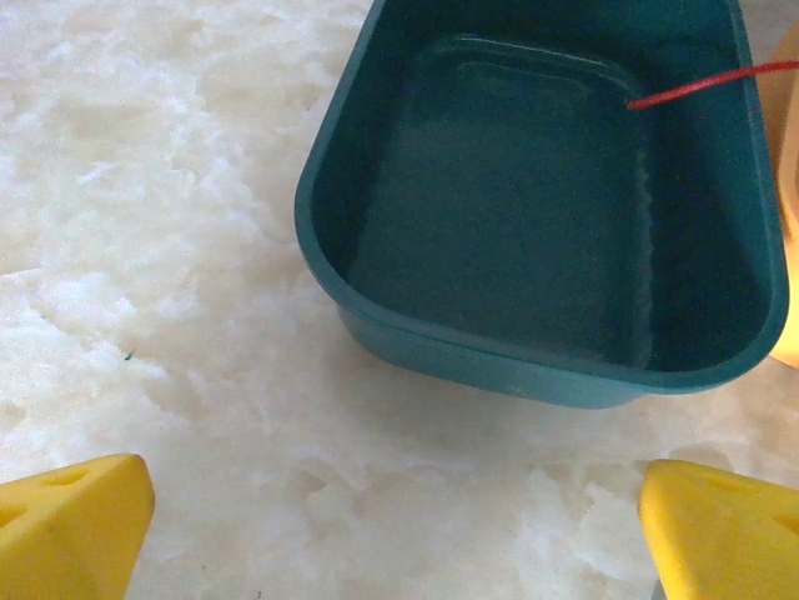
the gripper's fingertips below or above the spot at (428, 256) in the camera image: below
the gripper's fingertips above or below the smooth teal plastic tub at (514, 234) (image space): below
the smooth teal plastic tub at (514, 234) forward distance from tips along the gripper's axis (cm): 16
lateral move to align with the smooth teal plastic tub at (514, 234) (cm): right by 6
